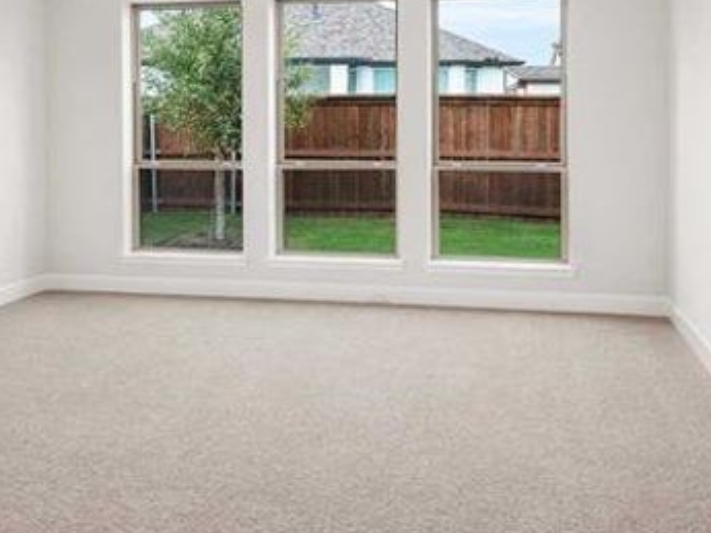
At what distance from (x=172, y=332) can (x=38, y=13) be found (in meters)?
2.76

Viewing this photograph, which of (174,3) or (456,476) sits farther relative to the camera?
(174,3)

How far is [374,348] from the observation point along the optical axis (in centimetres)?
485

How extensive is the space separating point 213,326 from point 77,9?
8.84 ft

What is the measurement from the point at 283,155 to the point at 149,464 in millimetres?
3553

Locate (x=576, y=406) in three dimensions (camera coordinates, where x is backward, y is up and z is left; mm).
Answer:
(-3894, -569, -934)

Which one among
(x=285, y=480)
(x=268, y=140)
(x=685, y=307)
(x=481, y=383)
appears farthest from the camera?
(x=268, y=140)

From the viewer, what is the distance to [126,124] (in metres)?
6.34

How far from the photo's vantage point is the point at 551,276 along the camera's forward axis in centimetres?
583

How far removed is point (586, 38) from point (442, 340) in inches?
87.0

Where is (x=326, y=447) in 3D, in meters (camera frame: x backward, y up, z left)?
(-3.38, -0.65, 0.11)

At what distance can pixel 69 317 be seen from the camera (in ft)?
18.4

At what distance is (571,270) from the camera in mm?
5807

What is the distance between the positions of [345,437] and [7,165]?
376cm

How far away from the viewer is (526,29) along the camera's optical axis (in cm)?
594

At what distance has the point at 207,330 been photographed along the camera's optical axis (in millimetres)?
5294

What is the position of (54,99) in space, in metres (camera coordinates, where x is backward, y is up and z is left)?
(-6.39, 1.27, 2.26)

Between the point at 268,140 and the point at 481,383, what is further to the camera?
the point at 268,140

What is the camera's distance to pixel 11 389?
408cm

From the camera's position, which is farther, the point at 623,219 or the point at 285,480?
the point at 623,219

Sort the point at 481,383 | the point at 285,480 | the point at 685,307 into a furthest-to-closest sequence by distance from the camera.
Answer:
1. the point at 685,307
2. the point at 481,383
3. the point at 285,480

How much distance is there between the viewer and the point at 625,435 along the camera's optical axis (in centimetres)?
353

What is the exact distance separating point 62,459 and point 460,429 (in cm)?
150
